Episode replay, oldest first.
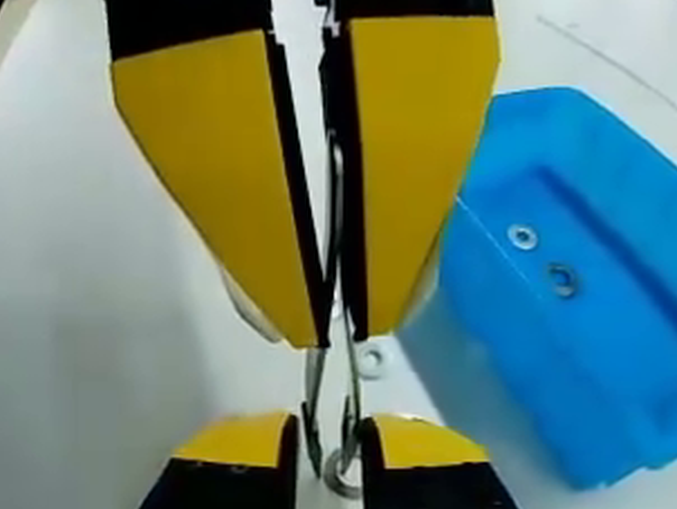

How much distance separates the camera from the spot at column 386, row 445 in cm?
The camera is 9.2 cm from the spot at column 386, row 445.

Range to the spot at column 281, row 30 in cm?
About 39.1 cm.

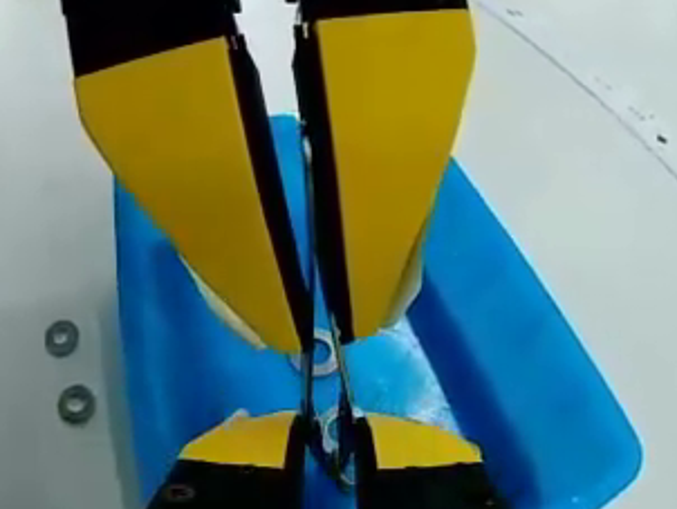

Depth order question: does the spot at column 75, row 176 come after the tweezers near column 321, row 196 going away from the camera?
yes

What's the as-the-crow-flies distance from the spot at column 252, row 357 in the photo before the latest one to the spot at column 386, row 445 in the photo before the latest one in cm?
Straight line: 9.3 cm.

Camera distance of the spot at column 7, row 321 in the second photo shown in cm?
Around 16.8 cm.

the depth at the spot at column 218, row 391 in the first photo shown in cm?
Roughly 16.4 cm.

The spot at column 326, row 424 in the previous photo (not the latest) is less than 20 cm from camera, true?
yes

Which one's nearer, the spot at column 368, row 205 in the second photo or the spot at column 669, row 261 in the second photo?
Going with the spot at column 368, row 205 in the second photo.

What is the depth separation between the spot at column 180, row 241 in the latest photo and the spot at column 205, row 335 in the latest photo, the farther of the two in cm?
The spot at column 205, row 335 in the latest photo is 11.1 cm farther back.

